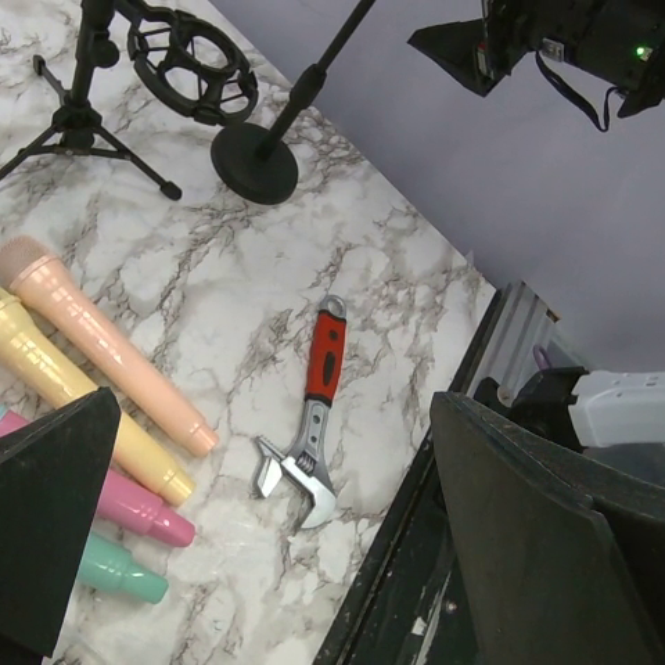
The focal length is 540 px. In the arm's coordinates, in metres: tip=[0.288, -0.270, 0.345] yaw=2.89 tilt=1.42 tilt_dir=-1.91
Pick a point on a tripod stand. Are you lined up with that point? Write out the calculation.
Tripod stand: pixel (76, 121)
Where the gripper would land if lowered vertically: (84, 557)
Gap right in the picture ~ -0.084 m
Gap up in the picture ~ 0.344 m
Picture right, in the arm's axes = (cos(yaw), sin(yaw)) = (cos(2.89), sin(2.89)) = (-0.969, 0.249)
Picture up, in the arm's axes = (-sin(yaw), cos(yaw)) = (-0.249, -0.969)
Move = gap right * picture right + gap up * picture up = -0.084 * (-0.969, 0.249) + 0.344 * (-0.249, -0.969) = (-0.004, -0.354) m
Target = tip + move = (0.288, -0.270) + (-0.004, -0.354) = (0.284, -0.624) m
Length of the move = sqrt((-0.004)**2 + (-0.354)**2) = 0.354 m
Lined up (within 0.02 m)? 0.354 >= 0.02, so no
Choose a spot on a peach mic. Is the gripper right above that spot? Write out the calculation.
Peach mic: pixel (27, 266)
Where the gripper would land if lowered vertically: (84, 557)
Gap right in the picture ~ -0.089 m
Gap up in the picture ~ 0.198 m
Picture right, in the arm's axes = (cos(yaw), sin(yaw)) = (cos(2.89), sin(2.89)) = (-0.969, 0.249)
Picture up, in the arm's axes = (-sin(yaw), cos(yaw)) = (-0.249, -0.969)
Move = gap right * picture right + gap up * picture up = -0.089 * (-0.969, 0.249) + 0.198 * (-0.249, -0.969) = (0.037, -0.214) m
Target = tip + move = (0.288, -0.270) + (0.037, -0.214) = (0.325, -0.484) m
Length of the move = sqrt(0.037**2 + (-0.214)**2) = 0.217 m
Lined up (within 0.02 m)? 0.217 >= 0.02, so no
